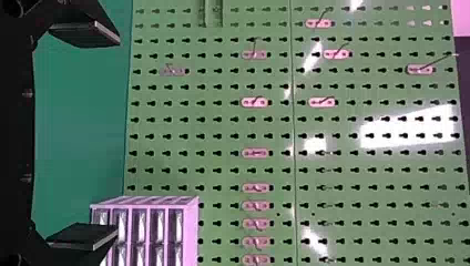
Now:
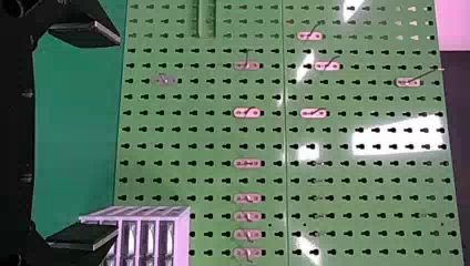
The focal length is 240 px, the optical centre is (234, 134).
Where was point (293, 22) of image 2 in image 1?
[301, 10]
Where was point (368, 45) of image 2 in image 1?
[378, 32]
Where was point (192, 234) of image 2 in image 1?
[201, 223]
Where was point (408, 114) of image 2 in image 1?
[419, 102]
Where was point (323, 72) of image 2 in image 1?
[332, 60]
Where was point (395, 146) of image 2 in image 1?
[405, 135]
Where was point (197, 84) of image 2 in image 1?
[205, 74]
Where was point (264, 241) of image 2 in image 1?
[272, 230]
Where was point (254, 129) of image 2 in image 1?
[262, 118]
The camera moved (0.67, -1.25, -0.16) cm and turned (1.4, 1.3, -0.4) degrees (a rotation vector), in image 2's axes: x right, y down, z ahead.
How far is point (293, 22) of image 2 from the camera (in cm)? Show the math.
Same point in image 1: (301, 10)
Lens distortion: small
With the camera's turn undone = (301, 10) rotated by (-1.4, -1.3, 0.4) degrees = (295, 18)
Shift in y = 18 − 22 = -4 px, too small to triangulate
Estimated depth ≈ 77.2 cm
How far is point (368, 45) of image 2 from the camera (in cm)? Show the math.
Same point in image 1: (378, 32)
Lens distortion: small
With the camera's turn undone = (378, 32) rotated by (-1.4, -1.3, 0.4) degrees = (370, 41)
Shift in y = 41 − 45 = -4 px, too small to triangulate
Estimated depth ≈ 75.5 cm
